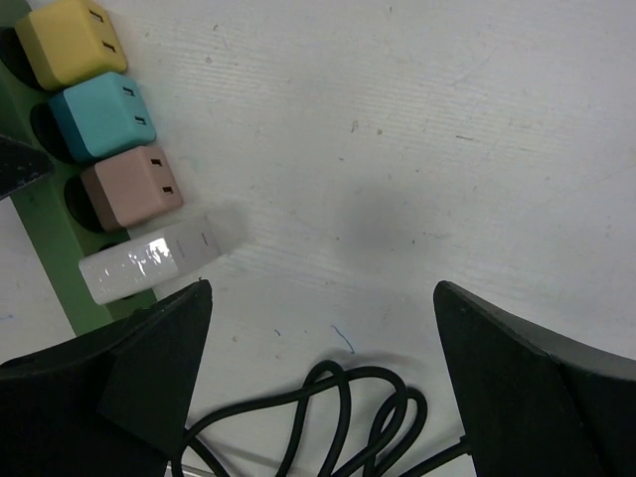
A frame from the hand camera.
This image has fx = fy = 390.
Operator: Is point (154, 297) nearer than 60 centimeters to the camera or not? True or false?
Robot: true
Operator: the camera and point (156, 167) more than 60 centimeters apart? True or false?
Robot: false
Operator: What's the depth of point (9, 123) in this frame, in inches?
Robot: 8.3 inches.
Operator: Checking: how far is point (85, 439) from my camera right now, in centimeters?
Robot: Close to 7.3 centimeters.
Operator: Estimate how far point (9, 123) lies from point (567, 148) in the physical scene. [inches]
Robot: It's about 12.1 inches.
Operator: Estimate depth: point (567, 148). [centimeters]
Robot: About 21.4 centimeters.
